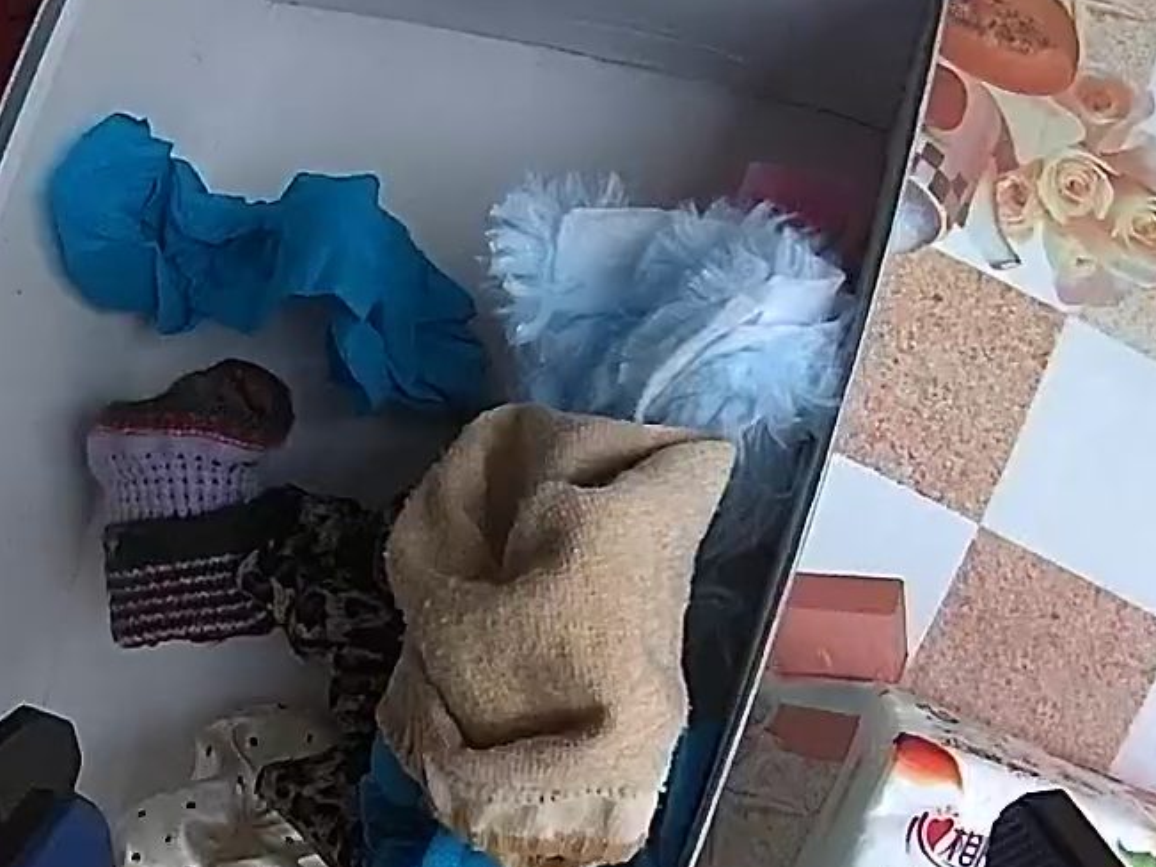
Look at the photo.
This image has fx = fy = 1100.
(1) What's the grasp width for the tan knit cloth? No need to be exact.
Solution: 2 in
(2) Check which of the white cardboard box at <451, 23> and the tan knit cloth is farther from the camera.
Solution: the white cardboard box
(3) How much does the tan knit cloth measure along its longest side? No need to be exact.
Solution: 3 in
